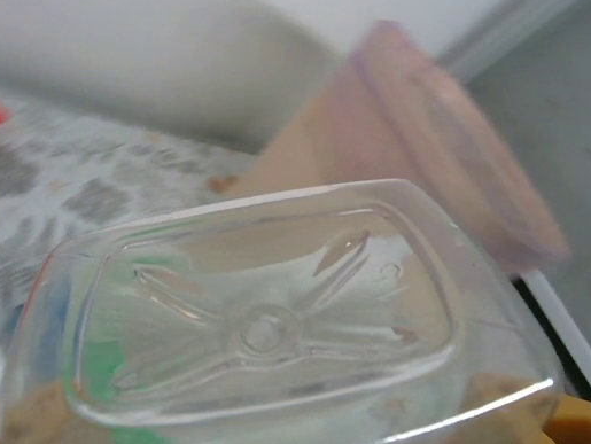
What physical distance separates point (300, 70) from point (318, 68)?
0.033 metres

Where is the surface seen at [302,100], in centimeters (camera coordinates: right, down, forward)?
(1.1, -20.1, 75.1)

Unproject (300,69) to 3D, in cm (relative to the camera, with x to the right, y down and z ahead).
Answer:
(0.6, -23.1, 68.5)

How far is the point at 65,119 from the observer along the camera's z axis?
491mm

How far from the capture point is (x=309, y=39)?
2.105 feet

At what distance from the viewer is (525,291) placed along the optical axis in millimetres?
757

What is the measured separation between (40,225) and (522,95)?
2.426 ft

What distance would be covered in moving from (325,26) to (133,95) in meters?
0.281

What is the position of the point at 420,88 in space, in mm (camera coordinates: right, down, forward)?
(138, -147, 506)

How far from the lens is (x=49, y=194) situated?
427 millimetres

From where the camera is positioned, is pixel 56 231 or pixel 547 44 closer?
pixel 56 231

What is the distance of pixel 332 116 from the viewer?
0.401 meters

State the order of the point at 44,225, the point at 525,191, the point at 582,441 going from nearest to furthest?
1. the point at 582,441
2. the point at 44,225
3. the point at 525,191

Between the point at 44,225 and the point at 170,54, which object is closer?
the point at 44,225

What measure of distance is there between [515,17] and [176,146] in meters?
0.563

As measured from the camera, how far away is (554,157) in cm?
72.9

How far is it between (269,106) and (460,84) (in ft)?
1.131

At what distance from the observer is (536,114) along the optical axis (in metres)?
0.749

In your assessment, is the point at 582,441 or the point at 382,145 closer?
the point at 582,441

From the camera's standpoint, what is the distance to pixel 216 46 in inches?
23.08

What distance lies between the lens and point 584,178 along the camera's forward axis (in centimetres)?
70.2

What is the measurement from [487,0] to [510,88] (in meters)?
0.148

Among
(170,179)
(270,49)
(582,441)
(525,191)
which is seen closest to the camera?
(582,441)
